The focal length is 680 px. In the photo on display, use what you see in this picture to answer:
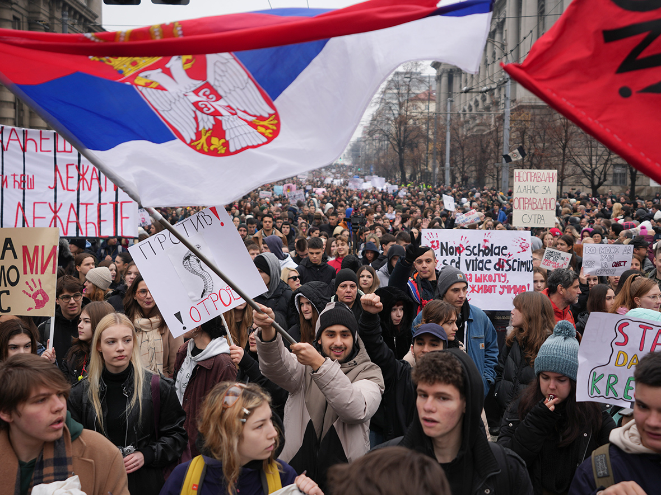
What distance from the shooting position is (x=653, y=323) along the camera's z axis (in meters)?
3.78

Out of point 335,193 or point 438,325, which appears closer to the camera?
point 438,325

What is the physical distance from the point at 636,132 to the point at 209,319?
10.2 feet

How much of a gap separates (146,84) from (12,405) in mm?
1687

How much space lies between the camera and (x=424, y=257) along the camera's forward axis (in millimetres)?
7137

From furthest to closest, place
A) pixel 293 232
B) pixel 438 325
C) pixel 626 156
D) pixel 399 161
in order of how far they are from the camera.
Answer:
1. pixel 399 161
2. pixel 293 232
3. pixel 438 325
4. pixel 626 156

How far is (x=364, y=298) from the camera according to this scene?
446cm

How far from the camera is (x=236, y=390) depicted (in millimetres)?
3111

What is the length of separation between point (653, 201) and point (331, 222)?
20201 millimetres

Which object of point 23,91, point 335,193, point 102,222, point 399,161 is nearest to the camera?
point 23,91

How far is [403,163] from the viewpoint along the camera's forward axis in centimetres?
6728

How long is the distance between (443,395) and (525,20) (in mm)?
55999

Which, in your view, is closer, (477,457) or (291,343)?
(477,457)

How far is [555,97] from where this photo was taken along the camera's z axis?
260cm

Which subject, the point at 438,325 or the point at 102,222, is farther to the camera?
the point at 102,222

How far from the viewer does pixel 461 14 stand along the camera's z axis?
315 centimetres

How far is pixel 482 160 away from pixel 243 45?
1826 inches

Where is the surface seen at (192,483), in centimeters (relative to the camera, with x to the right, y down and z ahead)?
(-59, 102, 291)

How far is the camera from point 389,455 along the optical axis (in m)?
1.85

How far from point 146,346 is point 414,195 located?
3924 cm

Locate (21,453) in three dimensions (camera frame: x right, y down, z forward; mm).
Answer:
(-1307, 871, 2839)

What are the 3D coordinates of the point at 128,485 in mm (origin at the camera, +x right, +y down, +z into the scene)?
(-1120, 1320, 3739)

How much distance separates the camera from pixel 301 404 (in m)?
3.94
